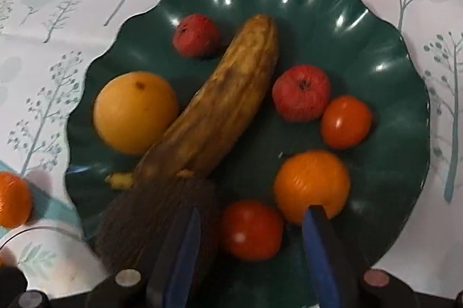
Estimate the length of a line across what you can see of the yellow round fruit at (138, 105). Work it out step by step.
Real size ~ 5.6 cm
Edges: (102, 142), (165, 79)
Size in pixels = sqrt((165 - 102)**2 + (142 - 79)**2) = 89 px
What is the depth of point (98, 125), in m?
0.195
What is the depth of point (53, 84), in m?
0.280
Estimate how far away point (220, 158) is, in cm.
18.9
